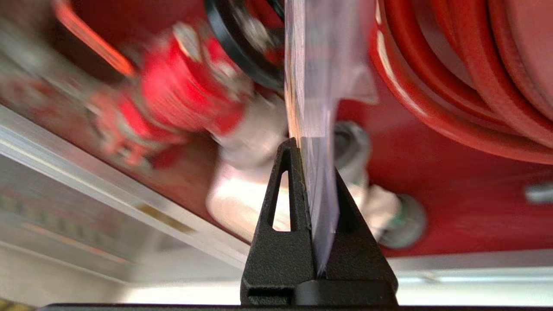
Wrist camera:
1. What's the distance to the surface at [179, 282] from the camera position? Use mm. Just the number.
813
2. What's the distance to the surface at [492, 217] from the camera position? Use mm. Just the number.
450
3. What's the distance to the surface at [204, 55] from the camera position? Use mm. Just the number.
264
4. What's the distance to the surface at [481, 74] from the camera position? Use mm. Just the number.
187
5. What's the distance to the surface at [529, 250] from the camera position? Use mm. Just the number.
359
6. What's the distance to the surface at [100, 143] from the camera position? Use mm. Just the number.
356
